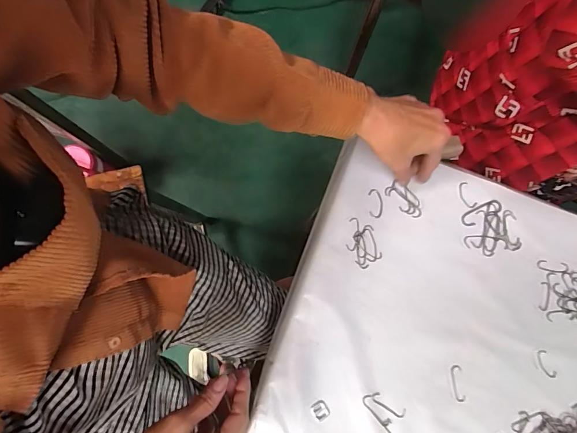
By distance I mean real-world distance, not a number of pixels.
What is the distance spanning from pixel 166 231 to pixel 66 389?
0.19 m

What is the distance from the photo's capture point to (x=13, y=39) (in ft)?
0.58

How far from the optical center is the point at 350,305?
421mm

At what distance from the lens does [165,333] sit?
1.607 ft

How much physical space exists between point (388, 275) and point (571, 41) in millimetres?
298

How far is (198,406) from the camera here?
31.4cm

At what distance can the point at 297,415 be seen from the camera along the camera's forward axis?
15.86 inches

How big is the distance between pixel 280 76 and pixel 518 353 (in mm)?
415

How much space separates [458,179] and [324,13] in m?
1.31

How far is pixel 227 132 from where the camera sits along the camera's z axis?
1.29 m

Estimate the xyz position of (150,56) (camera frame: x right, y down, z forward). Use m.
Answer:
(-0.108, -0.125, 0.279)

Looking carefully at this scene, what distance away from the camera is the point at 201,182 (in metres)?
1.26

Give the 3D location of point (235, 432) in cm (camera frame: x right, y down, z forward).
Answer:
(-4.6, 18.8, 31.0)

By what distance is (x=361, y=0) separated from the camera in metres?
1.42

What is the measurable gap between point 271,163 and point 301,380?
0.94 meters

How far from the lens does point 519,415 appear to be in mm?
411

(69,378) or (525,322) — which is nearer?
(69,378)

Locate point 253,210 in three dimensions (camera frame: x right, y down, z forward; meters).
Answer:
(-0.123, -0.021, 1.233)

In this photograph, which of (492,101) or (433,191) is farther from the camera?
(492,101)

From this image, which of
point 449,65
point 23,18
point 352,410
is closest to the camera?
point 23,18

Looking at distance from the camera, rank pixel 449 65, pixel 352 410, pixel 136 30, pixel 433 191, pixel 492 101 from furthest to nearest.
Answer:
pixel 449 65 → pixel 492 101 → pixel 433 191 → pixel 352 410 → pixel 136 30

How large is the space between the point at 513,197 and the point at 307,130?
291mm

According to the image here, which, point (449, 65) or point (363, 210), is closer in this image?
point (363, 210)
